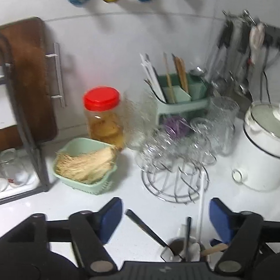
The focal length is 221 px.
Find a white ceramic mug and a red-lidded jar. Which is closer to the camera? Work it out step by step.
White ceramic mug: pixel (181, 252), depth ≈ 26.9 cm
Red-lidded jar: pixel (102, 117), depth ≈ 50.6 cm
Comparison: 26.9 < 50.6
Closer: white ceramic mug
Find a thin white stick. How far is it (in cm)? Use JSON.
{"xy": [202, 201], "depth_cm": 51.4}
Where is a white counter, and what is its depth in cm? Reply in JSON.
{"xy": [80, 204], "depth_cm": 46.6}
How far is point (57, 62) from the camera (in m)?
0.423
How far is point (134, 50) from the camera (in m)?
0.529
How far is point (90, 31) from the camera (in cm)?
44.2
